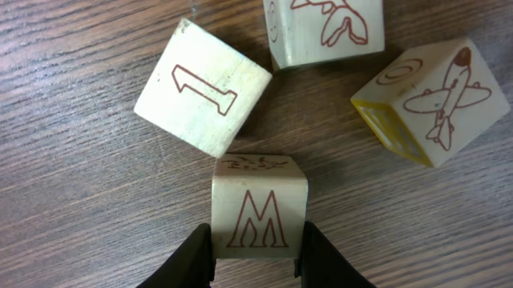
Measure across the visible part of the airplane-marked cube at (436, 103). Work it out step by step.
Actual span ≈ 3.9 cm
Edges: (400, 57), (467, 143)
Apparent span = √((467 - 400)² + (143 - 57)²) = 109 px
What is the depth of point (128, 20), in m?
0.096
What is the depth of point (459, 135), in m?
0.083
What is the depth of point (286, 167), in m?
0.096
